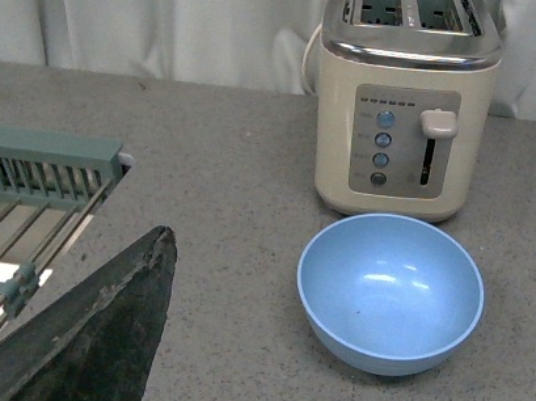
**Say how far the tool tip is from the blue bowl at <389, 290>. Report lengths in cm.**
About 34 cm.

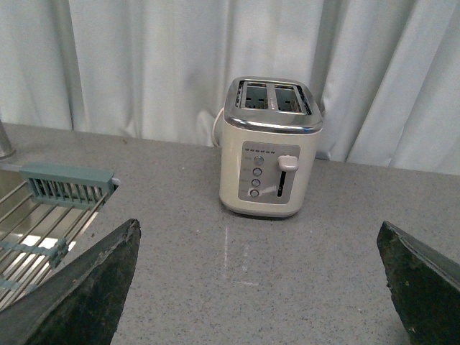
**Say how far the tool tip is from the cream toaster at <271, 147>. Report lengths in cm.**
About 32 cm.

